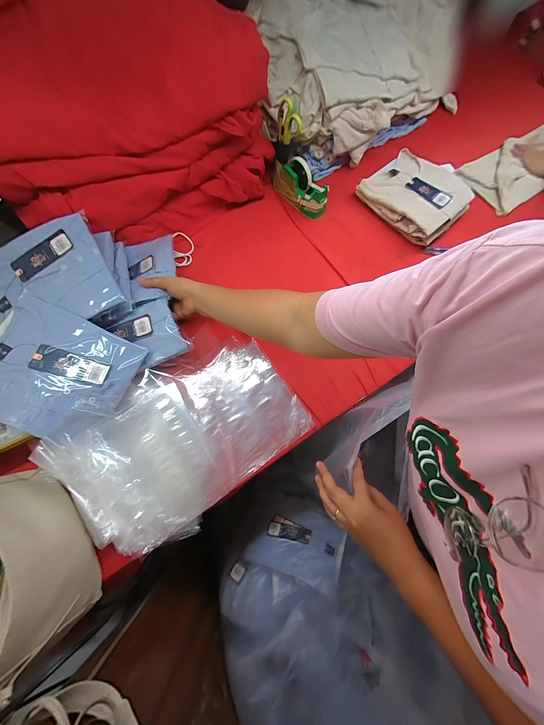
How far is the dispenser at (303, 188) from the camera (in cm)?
66.8
